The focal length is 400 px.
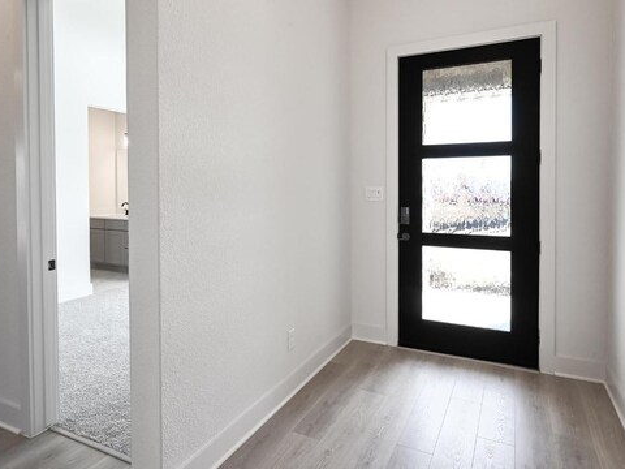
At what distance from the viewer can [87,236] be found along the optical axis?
204 inches

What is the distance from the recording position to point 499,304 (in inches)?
109

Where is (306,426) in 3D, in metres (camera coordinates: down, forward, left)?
(1.00, 2.07, 0.03)

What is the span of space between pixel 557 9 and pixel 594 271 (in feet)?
5.60

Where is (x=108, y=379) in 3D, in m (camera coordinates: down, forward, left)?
(0.96, 2.70, 1.34)

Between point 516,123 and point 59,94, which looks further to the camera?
point 59,94

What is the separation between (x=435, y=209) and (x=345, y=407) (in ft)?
5.09

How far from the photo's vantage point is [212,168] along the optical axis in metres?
1.76

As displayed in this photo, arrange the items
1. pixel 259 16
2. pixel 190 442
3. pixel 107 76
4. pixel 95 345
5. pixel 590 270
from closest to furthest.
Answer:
pixel 190 442
pixel 259 16
pixel 590 270
pixel 95 345
pixel 107 76

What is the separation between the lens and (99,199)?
7111 mm

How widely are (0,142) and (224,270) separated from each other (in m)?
1.37

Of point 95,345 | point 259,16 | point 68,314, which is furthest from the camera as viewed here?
point 68,314

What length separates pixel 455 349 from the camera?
2904 millimetres

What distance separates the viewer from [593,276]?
2.43m

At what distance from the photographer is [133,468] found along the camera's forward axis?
5.28 ft

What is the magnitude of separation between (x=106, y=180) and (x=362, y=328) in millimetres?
5896

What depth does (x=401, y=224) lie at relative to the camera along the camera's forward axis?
3.06 metres

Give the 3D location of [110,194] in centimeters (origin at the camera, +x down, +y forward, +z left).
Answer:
(-71, 727, 358)

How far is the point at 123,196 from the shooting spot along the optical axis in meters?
7.46

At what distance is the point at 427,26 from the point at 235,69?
1.74 meters

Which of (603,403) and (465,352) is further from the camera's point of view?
(465,352)

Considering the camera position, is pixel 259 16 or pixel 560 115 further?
pixel 560 115

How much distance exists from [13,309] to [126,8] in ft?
5.29
